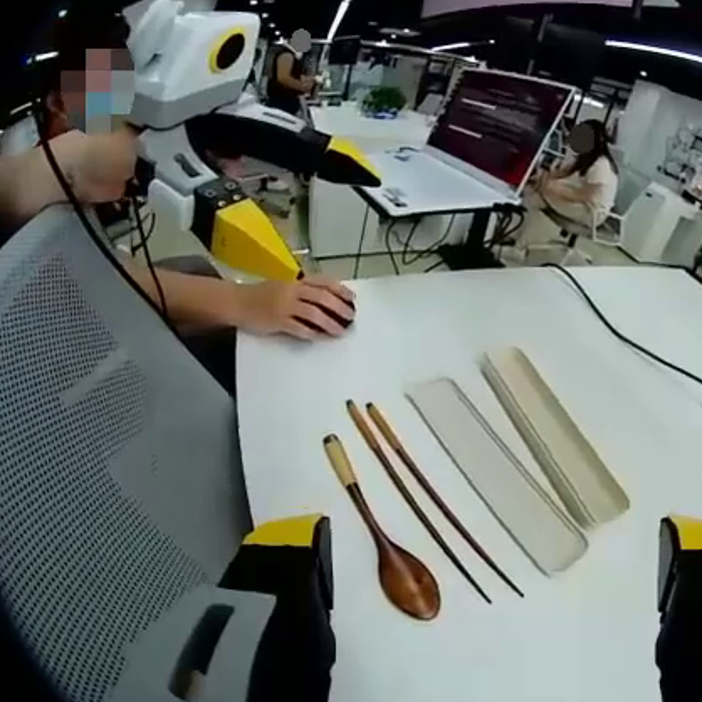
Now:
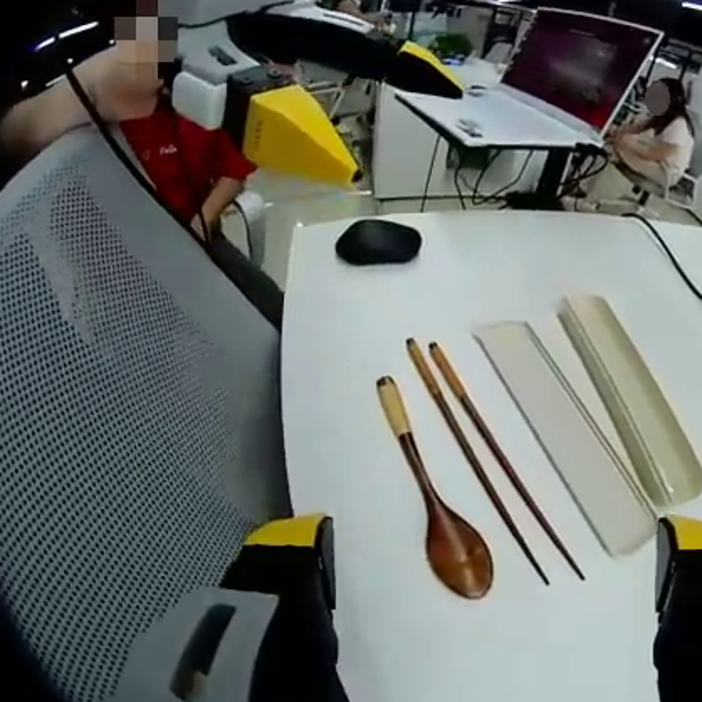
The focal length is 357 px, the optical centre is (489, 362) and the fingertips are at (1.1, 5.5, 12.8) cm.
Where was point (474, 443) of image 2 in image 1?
[412, 488]
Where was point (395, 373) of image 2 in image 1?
[338, 431]
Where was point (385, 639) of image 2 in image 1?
[355, 658]
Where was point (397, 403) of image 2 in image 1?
[342, 458]
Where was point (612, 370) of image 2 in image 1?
[530, 414]
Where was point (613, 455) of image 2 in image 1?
[538, 488]
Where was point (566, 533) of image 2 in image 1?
[502, 558]
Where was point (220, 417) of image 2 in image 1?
[183, 471]
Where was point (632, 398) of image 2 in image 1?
[551, 437]
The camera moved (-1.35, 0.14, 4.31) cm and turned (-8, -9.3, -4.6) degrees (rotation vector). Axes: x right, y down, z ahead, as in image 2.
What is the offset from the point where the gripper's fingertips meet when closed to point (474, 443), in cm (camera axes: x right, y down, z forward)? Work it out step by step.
Match in image 1: (412, 488)
Lens distortion: too large to triangulate
Estimated depth ≈ 26.7 cm
Right of the camera = (x − centre x) × depth ÷ focal length = (474 − 489) × 26.7 ÷ 357 = -1.1 cm
Down from the camera = (y − centre y) × depth ÷ focal length = (443 − 362) × 26.7 ÷ 357 = 6.1 cm
From the fingertips = (right, down, depth) − fingertips = (-1.1, 6.1, 26.7) − (1.1, 5.5, 12.8) = (-2.2, 0.6, 13.9) cm
Between the fingers? no
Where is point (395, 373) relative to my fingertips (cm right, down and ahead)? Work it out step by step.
Match in image 1: (338, 431)
Lens distortion: small
With the camera's turn undone = (338, 431) rotated by (8, 9.3, 4.6) degrees = (401, 369)
Parallax in x = 401 − 395 = 6 px, too small to triangulate
Estimated depth ≈ 29.1 cm
Right of the camera ≈ -7.9 cm
Down from the camera ≈ 0.9 cm
From the fingertips = (right, down, depth) − fingertips = (-7.9, 0.9, 29.1) − (1.1, 5.5, 12.8) = (-9.0, -4.6, 16.3) cm
Between the fingers? no
